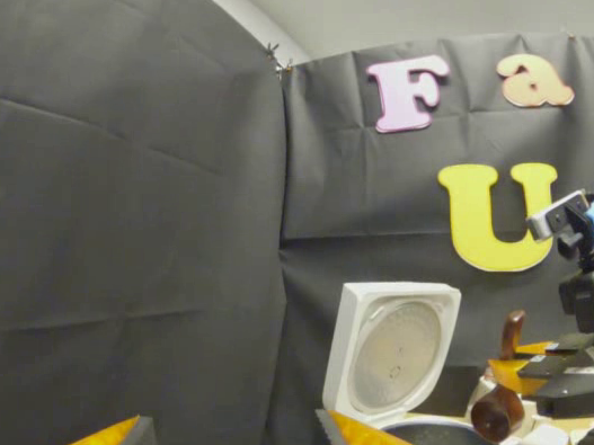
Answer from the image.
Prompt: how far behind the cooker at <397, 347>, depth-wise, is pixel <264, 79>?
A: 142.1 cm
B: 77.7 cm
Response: B

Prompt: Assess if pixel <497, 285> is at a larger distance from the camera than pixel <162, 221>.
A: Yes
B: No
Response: A

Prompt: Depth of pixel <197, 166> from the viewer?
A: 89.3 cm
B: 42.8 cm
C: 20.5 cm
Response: A

